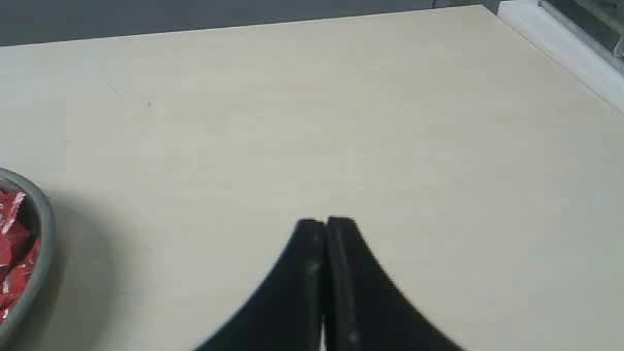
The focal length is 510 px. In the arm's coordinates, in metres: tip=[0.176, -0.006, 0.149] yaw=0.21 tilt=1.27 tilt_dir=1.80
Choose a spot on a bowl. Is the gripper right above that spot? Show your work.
Bowl: at (41, 227)
Where the gripper would land: below the image
Gap right in the image ≈ -0.182 m
Gap up in the image ≈ 0.138 m
Image right, in the arm's axes = (cos(yaw), sin(yaw)) = (cos(0.21), sin(0.21)) = (0.978, 0.208)
Image up, in the arm's axes = (-sin(yaw), cos(yaw)) = (-0.208, 0.978)
Move = gap right * image right + gap up * image up = -0.182 * (0.978, 0.208) + 0.138 * (-0.208, 0.978) = (-0.207, 0.097) m
Goal = tip + move = (0.176, -0.006) + (-0.207, 0.097) = (-0.031, 0.091) m
Length of the move = sqrt((-0.207)^2 + 0.097^2) = 0.229 m
Lined up (within 0.02 m)? 0.229 >= 0.02, so no
